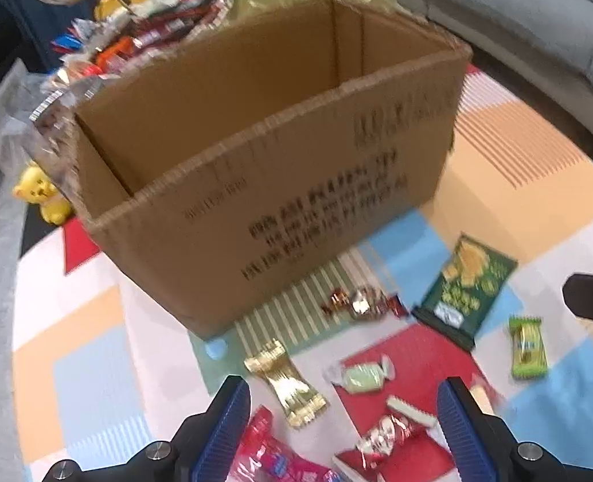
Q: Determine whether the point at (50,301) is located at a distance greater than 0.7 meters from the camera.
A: Nope.
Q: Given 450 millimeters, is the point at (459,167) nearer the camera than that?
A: Yep.
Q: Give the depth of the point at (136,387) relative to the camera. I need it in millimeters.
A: Approximately 248 millimeters.
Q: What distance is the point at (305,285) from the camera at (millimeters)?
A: Approximately 270 millimeters.
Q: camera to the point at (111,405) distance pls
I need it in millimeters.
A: Approximately 242 millimeters.
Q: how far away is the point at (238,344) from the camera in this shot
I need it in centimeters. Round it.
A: Approximately 25 centimeters.
